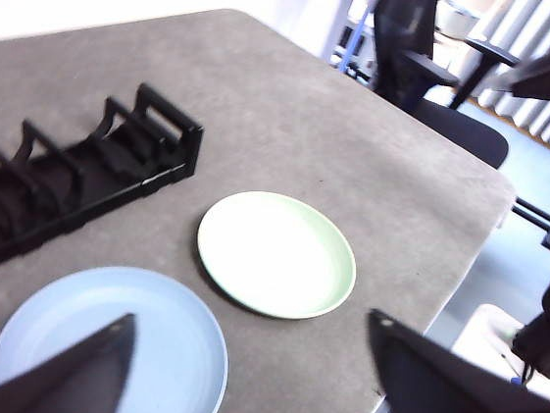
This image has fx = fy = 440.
Where's the plate located at x=270, y=249 relative to the claw, left or right?
(A) left (B) right
B
Still short of the plate located at x=270, y=249 after the jaws advance 700mm straight ahead?
(A) No (B) Yes
A
